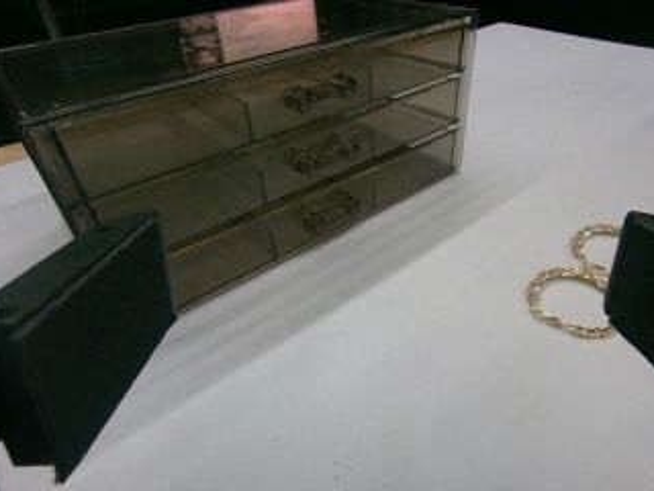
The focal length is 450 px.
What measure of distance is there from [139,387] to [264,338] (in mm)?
54

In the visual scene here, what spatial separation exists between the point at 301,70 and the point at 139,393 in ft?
0.51

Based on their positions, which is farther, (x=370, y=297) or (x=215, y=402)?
(x=370, y=297)

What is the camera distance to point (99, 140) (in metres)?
0.16

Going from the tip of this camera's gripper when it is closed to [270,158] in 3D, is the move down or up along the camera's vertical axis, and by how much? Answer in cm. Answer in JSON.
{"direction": "up", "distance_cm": 3.6}

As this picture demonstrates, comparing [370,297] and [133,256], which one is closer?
[133,256]

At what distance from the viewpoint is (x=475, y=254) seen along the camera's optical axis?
240 millimetres

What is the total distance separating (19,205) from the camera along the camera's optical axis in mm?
326

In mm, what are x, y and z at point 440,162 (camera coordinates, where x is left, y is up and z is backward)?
(-77, 56, -297)

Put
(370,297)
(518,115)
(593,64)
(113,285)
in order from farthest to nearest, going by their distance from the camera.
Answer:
(593,64) → (518,115) → (370,297) → (113,285)

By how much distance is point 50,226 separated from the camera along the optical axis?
0.981 ft

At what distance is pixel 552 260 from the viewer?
0.23m

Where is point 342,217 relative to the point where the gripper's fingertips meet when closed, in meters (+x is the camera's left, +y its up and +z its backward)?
(0.003, 0.011, -0.151)

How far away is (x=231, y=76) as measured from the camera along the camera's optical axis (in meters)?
0.18

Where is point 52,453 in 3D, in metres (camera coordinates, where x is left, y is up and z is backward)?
(0.035, -0.027, -0.060)

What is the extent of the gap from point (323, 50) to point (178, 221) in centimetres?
10.0

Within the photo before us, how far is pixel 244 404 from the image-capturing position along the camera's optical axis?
0.585 ft

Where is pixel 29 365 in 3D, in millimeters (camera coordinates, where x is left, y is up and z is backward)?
(36, -15, -57)

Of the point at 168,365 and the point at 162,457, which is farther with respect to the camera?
the point at 168,365

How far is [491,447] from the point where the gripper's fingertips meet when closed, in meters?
0.10

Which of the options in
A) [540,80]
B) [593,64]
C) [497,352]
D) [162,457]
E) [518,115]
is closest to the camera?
[162,457]

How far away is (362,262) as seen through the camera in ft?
0.80

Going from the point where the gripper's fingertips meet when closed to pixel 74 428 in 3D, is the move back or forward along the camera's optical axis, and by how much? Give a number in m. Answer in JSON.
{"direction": "back", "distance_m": 0.044}

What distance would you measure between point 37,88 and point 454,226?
21.3cm

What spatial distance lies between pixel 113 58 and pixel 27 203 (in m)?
0.16

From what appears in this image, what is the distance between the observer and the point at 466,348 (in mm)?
189

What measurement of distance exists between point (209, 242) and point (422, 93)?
0.483ft
